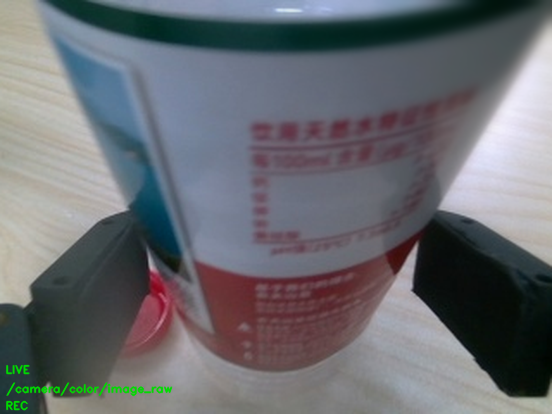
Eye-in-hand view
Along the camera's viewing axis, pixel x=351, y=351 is 0.137 m out.
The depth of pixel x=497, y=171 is 0.191 m.
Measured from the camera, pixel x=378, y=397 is 0.128 m away.
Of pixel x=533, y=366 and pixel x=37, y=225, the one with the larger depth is pixel x=37, y=225.
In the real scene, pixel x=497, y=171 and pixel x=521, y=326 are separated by 0.143 m, point to point.
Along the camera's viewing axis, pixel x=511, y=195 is 0.182 m out.
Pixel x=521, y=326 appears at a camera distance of 0.069 m.
